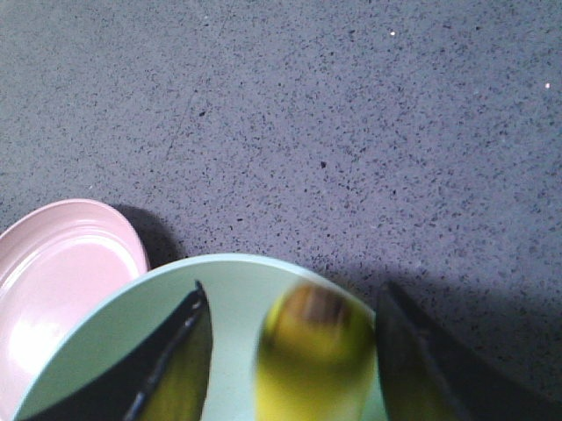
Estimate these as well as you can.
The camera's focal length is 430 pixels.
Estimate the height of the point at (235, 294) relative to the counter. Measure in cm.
7.0cm.

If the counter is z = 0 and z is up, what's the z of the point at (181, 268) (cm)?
9.8cm.

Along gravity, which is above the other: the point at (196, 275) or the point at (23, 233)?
The point at (196, 275).

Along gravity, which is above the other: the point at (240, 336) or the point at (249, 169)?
The point at (240, 336).

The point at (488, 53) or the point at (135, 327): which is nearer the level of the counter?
The point at (488, 53).

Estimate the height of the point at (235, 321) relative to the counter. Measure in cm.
5.4cm.

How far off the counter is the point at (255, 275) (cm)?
8.2cm.

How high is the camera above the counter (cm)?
24.7cm.

